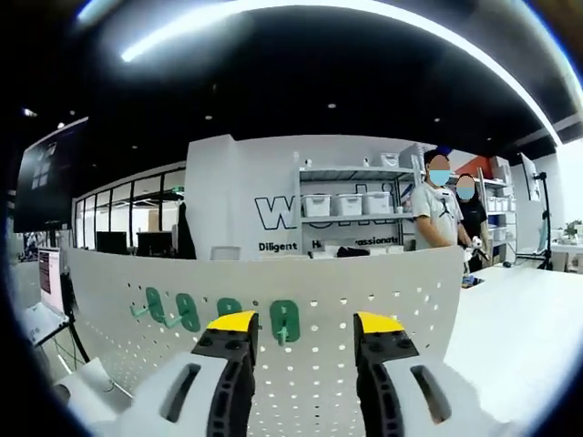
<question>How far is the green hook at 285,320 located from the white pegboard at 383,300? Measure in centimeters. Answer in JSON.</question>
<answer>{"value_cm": 9.0}</answer>
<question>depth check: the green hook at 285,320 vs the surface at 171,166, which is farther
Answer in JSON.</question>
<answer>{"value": "surface at 171,166"}</answer>
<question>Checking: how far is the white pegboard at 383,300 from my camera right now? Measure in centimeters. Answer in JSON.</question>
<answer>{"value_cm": 15.5}</answer>
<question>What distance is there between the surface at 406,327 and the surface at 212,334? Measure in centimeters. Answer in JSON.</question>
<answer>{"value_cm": 17.6}</answer>
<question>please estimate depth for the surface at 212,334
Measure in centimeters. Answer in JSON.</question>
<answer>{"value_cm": 7.4}</answer>
